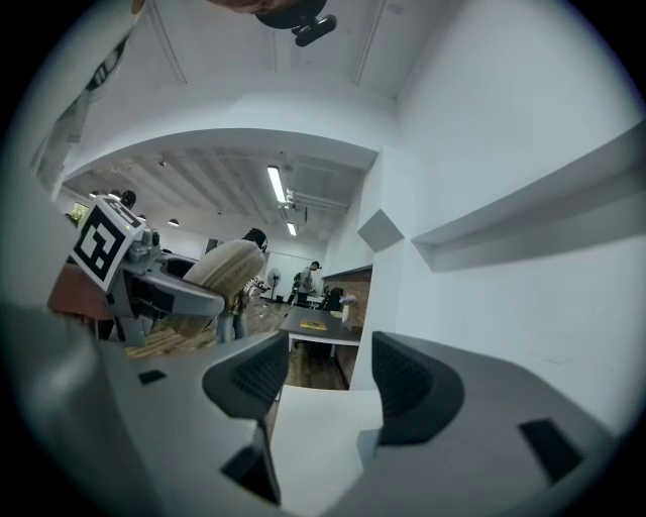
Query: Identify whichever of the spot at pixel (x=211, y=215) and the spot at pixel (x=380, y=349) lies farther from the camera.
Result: spot at pixel (x=211, y=215)
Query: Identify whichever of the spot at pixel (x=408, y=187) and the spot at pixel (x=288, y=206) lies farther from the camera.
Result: spot at pixel (x=288, y=206)
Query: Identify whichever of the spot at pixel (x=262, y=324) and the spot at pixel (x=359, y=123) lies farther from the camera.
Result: spot at pixel (x=262, y=324)
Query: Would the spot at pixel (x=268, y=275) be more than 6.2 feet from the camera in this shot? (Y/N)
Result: Y
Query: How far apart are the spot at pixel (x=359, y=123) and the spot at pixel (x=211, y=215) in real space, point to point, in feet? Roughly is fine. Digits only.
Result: 19
